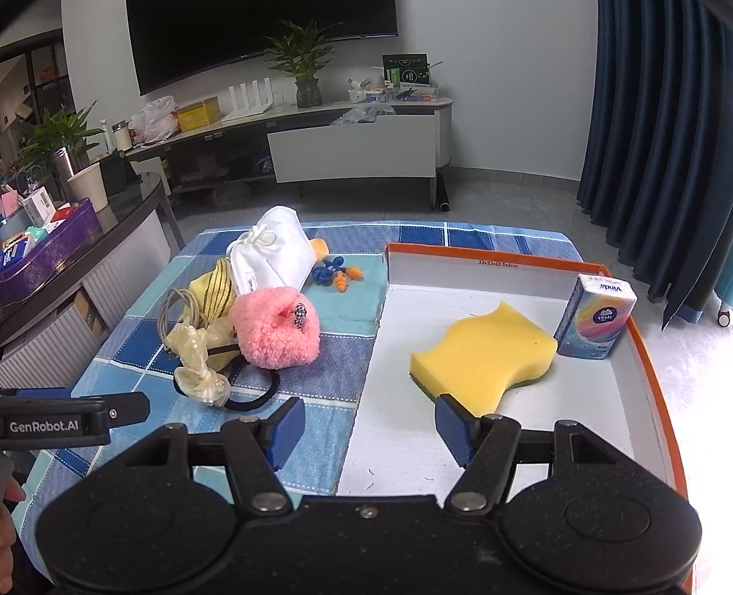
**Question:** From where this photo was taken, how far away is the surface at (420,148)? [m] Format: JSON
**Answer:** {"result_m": 1.070}

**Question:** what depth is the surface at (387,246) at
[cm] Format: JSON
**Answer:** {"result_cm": 33.2}

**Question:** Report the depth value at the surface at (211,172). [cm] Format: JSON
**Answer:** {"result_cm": 139.8}

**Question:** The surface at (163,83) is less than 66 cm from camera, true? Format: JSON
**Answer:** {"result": false}

